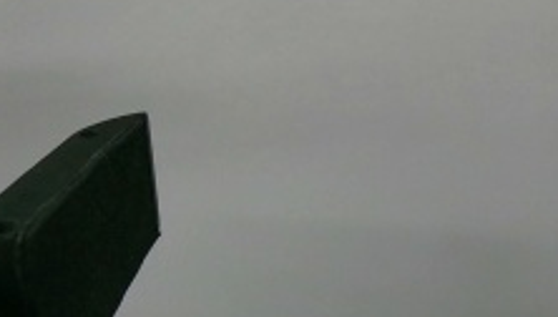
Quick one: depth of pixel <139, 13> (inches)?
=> 15.4 in.
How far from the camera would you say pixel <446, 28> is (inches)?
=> 12.6 in.
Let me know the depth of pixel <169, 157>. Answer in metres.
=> 0.265 m.
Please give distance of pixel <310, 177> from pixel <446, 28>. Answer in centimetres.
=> 14.7 cm.
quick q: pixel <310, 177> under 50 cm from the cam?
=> Yes.
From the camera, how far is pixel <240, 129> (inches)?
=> 10.7 in.
